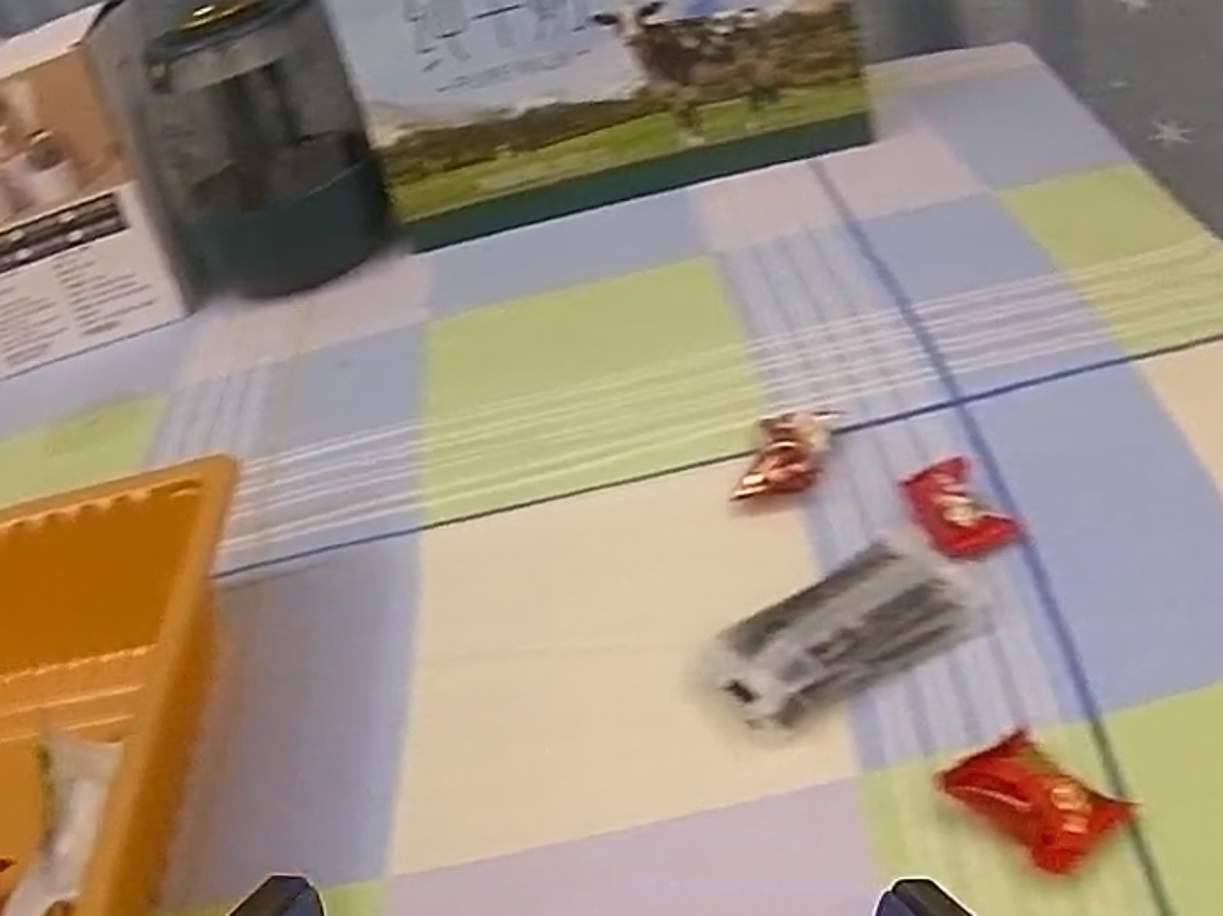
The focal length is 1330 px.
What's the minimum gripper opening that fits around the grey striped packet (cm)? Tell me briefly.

Something like 3.8 cm.

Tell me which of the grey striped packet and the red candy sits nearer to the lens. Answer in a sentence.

The red candy sits closer.

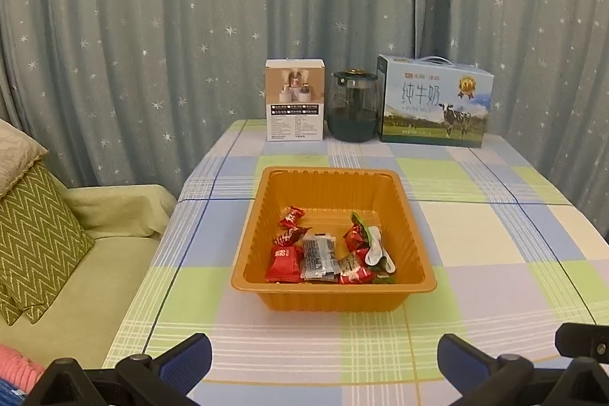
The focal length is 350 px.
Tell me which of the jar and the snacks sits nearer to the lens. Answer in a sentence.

The snacks sit closer.

